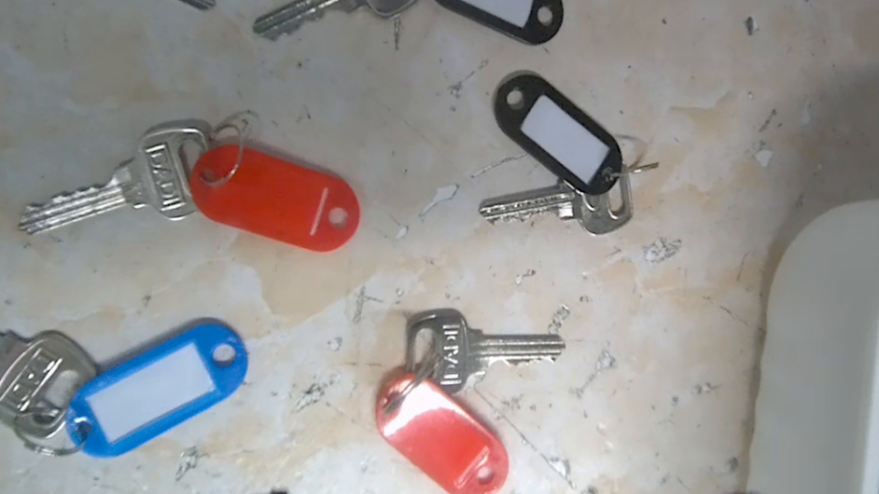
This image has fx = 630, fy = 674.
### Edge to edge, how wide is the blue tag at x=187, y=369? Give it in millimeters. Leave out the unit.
22

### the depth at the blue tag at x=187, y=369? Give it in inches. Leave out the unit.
7

